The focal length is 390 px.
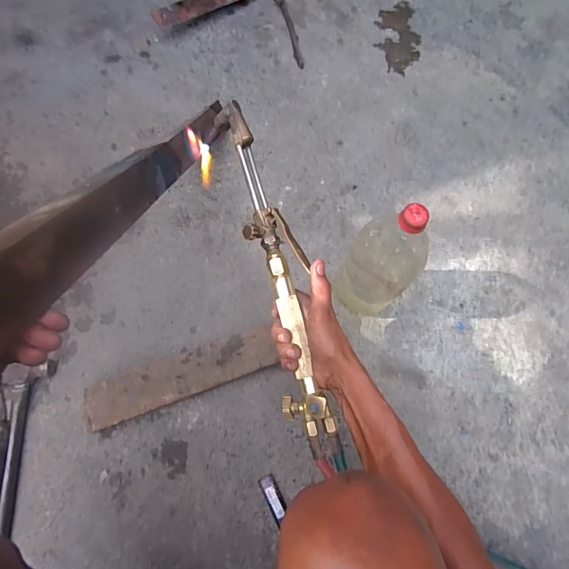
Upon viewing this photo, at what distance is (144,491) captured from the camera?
23.66 inches

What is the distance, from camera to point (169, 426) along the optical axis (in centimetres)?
63.1

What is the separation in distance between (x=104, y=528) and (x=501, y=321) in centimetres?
71.6

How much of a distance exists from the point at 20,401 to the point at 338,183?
0.671m

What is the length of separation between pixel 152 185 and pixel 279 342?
240 mm

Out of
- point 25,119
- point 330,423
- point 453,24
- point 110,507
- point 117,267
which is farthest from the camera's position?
point 453,24

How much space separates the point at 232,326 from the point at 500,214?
1.835 feet

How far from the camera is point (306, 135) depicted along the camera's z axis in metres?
0.825

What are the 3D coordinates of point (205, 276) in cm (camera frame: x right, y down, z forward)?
(-14.4, -1.6, 71.6)

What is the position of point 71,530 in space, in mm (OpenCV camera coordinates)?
(-309, 355, 581)

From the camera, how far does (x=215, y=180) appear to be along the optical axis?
78.3 centimetres

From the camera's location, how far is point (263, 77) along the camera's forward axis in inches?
34.22

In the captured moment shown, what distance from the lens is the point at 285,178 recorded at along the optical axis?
2.590 ft

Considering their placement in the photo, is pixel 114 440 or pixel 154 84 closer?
pixel 114 440

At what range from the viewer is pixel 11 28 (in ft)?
2.911

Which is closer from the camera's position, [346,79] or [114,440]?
[114,440]

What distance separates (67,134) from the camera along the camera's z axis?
799mm

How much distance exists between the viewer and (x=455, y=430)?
648 mm

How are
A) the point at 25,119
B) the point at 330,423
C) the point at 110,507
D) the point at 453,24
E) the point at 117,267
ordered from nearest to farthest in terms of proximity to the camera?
the point at 330,423
the point at 110,507
the point at 117,267
the point at 25,119
the point at 453,24

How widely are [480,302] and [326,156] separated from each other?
0.407 meters

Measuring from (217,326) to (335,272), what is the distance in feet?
0.767

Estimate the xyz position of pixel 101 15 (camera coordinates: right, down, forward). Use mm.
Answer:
(-440, -646, 914)

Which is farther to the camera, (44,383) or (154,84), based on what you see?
(154,84)
